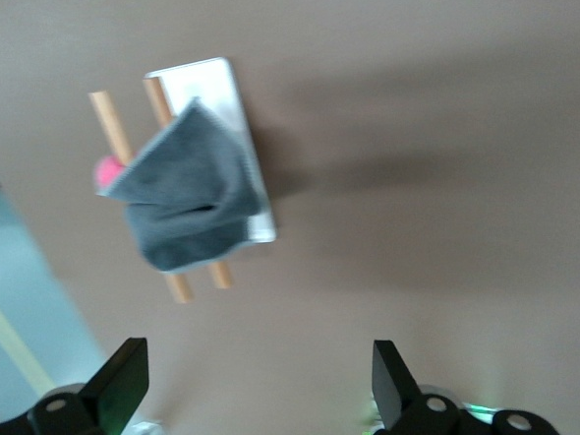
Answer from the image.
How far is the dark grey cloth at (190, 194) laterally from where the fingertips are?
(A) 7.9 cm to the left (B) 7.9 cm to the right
(A) 7.9 cm to the left
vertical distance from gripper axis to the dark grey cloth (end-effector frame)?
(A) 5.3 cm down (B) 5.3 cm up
(B) 5.3 cm up
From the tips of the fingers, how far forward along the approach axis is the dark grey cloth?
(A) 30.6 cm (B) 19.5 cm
(B) 19.5 cm
